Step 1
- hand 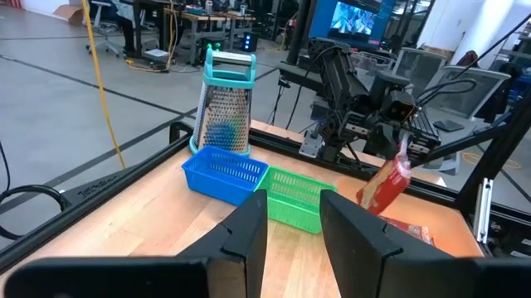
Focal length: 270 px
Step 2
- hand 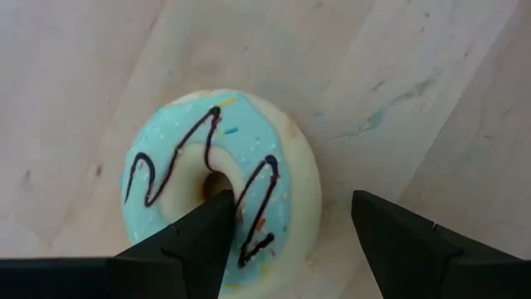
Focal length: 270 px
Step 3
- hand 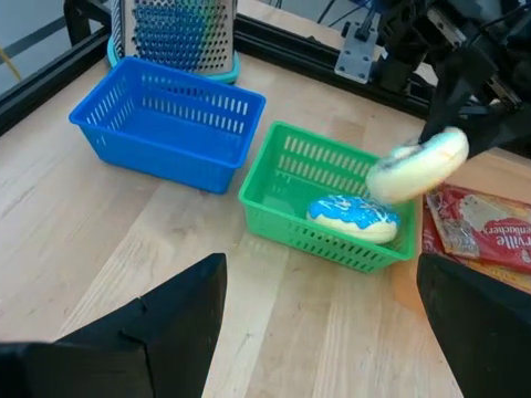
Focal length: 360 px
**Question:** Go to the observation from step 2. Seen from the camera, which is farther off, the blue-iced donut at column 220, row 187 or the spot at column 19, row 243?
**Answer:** the spot at column 19, row 243

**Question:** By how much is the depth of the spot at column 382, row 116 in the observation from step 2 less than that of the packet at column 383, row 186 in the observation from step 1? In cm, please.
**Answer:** 31.5 centimeters

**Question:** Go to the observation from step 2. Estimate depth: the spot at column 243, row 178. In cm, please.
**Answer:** around 8.8 centimeters

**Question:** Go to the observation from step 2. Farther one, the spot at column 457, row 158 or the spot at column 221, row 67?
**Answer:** the spot at column 221, row 67

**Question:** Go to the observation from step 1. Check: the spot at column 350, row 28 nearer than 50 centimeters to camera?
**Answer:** no

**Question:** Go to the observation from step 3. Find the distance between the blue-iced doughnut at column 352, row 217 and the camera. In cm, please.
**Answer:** around 29.5 centimeters

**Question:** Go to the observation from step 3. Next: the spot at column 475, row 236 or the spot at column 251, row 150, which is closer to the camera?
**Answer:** the spot at column 475, row 236

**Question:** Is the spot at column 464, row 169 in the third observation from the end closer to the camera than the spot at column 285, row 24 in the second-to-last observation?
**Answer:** no

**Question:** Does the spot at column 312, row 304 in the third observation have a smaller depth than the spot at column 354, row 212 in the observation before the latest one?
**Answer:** no

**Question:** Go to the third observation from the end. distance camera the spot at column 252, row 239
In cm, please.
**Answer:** around 6.8 centimeters

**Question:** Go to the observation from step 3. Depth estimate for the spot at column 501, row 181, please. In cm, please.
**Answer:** around 38.6 centimeters

